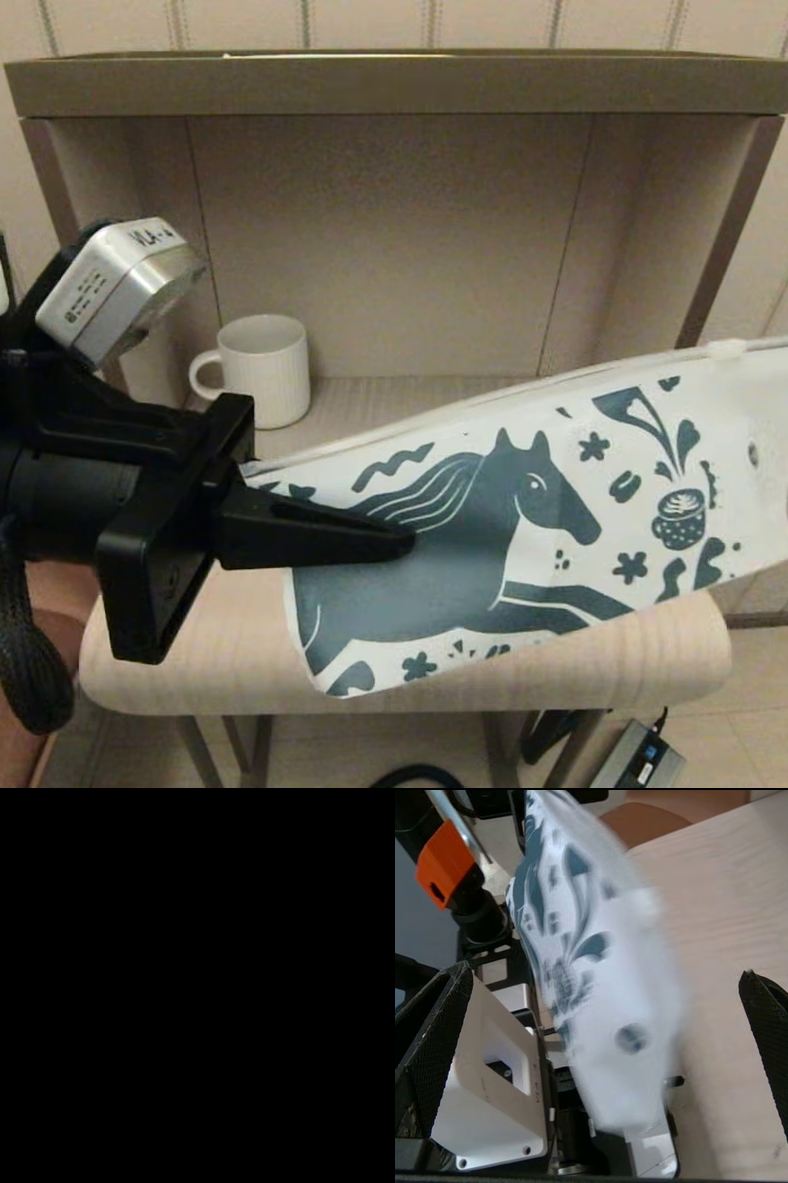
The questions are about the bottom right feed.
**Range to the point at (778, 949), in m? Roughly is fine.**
0.36 metres

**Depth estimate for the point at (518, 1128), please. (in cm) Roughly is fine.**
44 centimetres

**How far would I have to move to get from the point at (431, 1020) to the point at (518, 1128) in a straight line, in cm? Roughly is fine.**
39 centimetres

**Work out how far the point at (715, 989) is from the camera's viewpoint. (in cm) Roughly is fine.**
35 centimetres

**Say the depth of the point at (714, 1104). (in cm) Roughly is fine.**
30 centimetres

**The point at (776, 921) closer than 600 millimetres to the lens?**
yep

